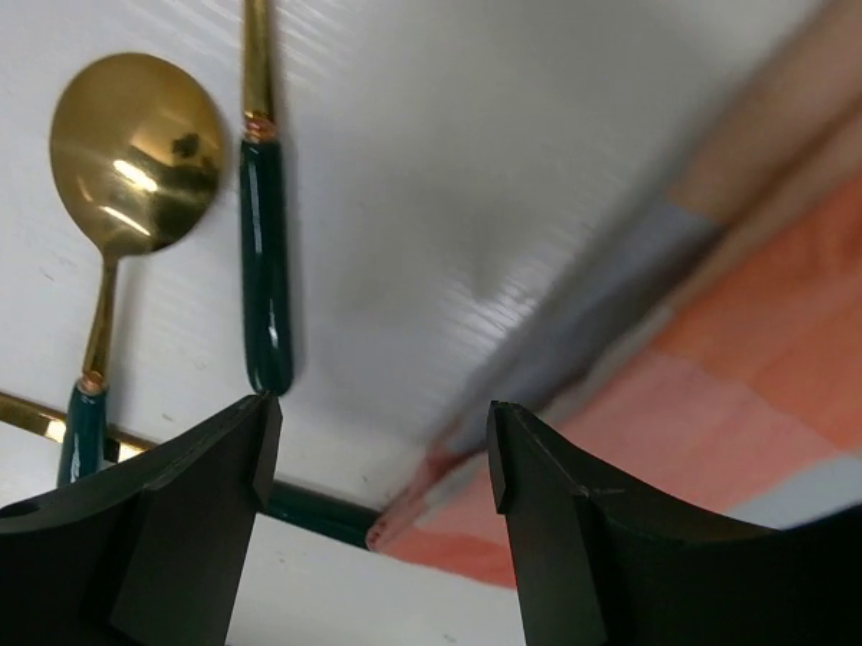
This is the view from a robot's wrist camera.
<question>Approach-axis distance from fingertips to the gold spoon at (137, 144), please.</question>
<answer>4.1 centimetres</answer>
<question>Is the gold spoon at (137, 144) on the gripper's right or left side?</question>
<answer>Left</answer>
